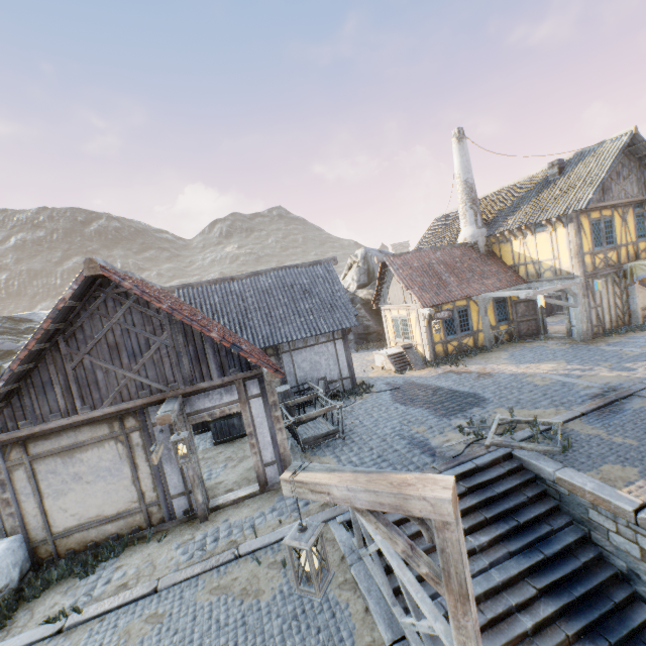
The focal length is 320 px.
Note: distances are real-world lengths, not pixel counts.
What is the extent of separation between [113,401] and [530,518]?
8977 mm

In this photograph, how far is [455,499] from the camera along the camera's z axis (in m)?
2.44

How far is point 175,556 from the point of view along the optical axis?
6.47m

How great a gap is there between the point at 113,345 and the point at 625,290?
68.9ft

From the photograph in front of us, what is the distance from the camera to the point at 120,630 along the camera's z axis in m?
5.11

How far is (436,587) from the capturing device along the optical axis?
8.40 ft

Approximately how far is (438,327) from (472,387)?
3.22 meters

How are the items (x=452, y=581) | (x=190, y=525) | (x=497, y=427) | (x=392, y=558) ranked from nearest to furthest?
(x=452, y=581) < (x=392, y=558) < (x=190, y=525) < (x=497, y=427)

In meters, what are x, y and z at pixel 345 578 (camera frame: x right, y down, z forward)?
(0.37, 4.13, 5.22)

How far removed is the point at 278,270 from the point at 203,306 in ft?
12.1

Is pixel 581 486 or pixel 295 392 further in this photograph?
pixel 295 392

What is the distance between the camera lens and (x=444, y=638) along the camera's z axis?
3.03m

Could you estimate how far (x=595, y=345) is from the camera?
14.0 m

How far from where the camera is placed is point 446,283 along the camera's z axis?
54.9ft

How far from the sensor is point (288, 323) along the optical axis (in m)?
13.2

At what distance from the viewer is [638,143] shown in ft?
47.4

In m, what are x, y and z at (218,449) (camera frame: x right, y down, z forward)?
(-3.60, 4.36, 11.12)

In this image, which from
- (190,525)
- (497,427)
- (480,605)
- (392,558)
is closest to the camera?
(392,558)

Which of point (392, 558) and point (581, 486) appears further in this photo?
point (581, 486)

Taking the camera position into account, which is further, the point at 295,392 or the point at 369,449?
the point at 295,392

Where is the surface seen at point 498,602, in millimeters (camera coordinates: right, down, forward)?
(3046, 4854, 5617)

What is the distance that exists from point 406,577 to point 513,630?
3.42 meters

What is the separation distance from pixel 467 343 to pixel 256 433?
12698 mm
